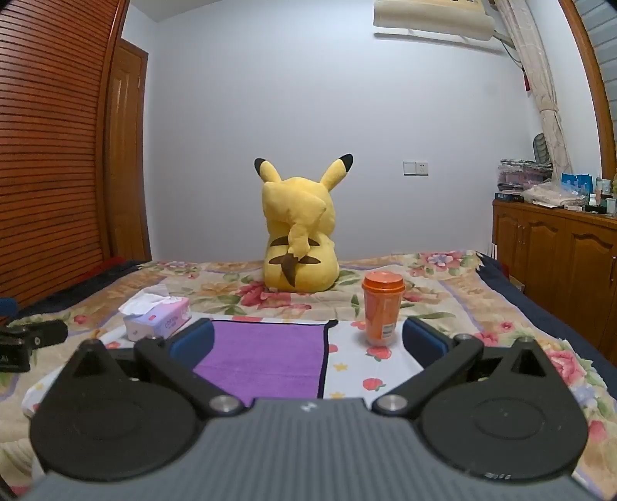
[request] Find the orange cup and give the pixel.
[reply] column 381, row 312
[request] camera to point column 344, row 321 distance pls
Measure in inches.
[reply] 25.4
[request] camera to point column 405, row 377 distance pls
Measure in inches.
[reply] 16.5
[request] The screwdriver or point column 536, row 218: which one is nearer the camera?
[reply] Not in the image.
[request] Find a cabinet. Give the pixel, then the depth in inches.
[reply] column 555, row 246, 40.5 in
